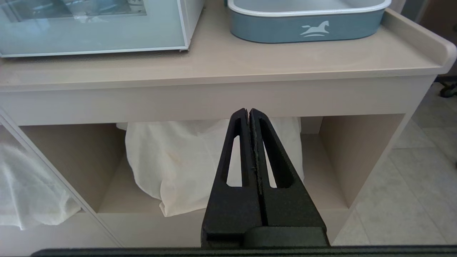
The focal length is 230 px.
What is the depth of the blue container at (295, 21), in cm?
48.1
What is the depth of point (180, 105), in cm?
44.5
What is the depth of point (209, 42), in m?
0.499
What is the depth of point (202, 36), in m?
0.525
